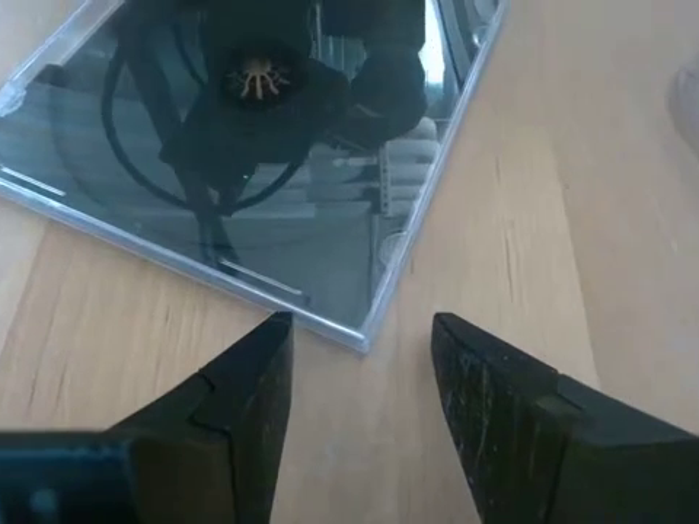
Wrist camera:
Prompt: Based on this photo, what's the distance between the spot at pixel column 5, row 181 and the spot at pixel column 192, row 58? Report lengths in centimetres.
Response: About 6.4cm.

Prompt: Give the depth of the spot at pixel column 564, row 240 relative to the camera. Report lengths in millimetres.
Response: About 131mm.

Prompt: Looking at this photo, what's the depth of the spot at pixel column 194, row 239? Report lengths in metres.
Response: About 0.118m.

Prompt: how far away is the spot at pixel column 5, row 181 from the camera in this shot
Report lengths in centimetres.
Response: About 12.0cm.

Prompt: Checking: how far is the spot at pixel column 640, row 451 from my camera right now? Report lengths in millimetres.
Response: About 48mm.

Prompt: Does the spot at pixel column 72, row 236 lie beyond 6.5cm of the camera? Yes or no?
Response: Yes.

